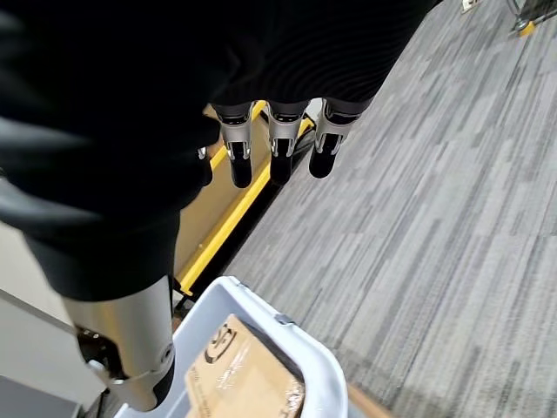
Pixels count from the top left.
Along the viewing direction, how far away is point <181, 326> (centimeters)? Maybe 46.0 centimeters.
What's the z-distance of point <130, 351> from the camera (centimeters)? Maybe 8.0 centimeters.
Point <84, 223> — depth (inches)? 2.2 inches.
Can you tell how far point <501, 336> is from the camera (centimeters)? Maybe 47.8 centimeters.
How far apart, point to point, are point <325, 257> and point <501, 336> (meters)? ~0.518 meters
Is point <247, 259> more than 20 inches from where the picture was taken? Yes
